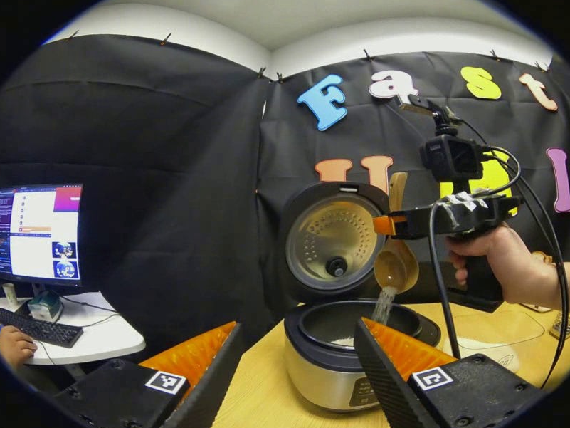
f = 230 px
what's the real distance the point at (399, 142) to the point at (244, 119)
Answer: 71.4 centimeters
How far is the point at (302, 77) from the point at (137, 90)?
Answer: 84.2 centimeters
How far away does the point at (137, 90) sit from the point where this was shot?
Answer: 60.5 centimeters
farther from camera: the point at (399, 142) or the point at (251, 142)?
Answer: The point at (251, 142)
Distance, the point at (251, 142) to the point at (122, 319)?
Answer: 97.7 centimeters
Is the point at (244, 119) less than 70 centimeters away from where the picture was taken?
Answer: No
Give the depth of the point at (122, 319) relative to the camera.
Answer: 46.5 centimeters
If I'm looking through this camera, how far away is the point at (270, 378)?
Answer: 31.5 centimeters
